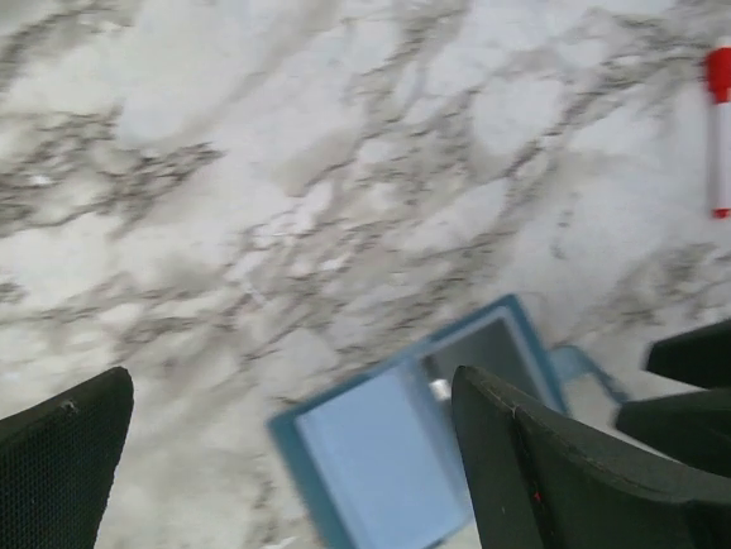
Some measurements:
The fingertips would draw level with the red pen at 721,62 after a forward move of 25.2 cm.
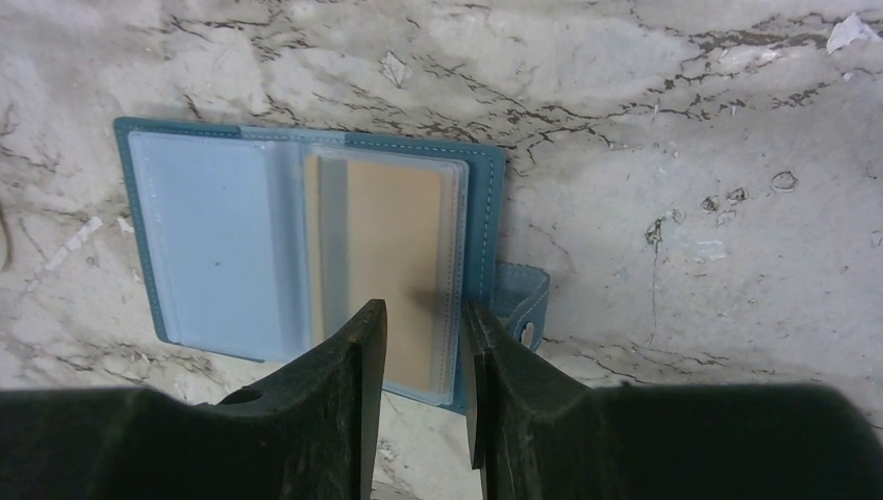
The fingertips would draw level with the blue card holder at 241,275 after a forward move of 3.0 cm.
